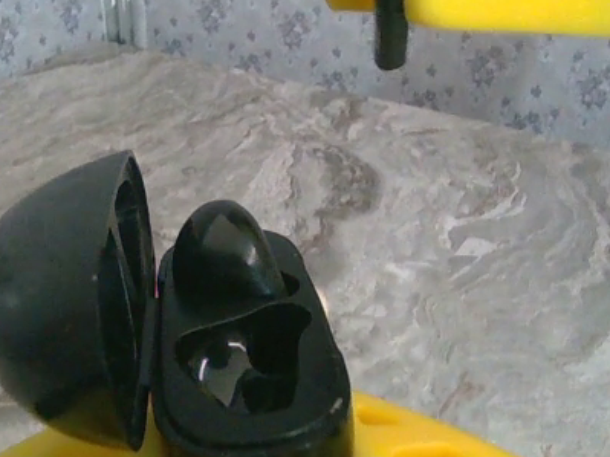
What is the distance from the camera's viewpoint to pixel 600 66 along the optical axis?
64.5 centimetres

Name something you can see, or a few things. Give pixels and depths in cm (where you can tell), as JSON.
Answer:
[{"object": "lid", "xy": [64, 307], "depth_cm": 5.3}, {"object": "charging case", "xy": [249, 404]}]

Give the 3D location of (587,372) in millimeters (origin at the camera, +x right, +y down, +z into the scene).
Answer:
(162, 82, 364)

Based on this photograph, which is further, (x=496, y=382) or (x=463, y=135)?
(x=463, y=135)

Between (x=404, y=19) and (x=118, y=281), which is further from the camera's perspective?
(x=404, y=19)

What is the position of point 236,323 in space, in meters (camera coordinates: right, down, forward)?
(-0.008, 0.011, 0.072)

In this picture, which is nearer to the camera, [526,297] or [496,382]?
[496,382]

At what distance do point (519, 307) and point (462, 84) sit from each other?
1.221ft

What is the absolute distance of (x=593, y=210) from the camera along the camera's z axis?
51.3 centimetres

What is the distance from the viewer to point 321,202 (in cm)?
48.2

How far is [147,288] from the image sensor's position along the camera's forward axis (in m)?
0.081

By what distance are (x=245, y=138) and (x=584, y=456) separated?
369 mm

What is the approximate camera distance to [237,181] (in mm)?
496

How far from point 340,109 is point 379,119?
0.044 meters

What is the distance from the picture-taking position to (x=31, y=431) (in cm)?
28.8

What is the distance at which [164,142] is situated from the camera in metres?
0.537

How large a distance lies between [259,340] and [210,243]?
1.4 cm

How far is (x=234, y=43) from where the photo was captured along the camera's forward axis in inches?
30.58
